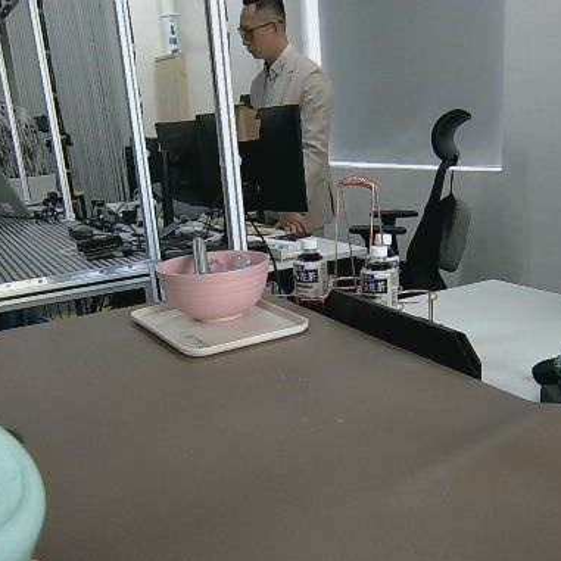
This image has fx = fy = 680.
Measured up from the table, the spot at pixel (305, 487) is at 0.0 inches.
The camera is 12.9 inches above the table.
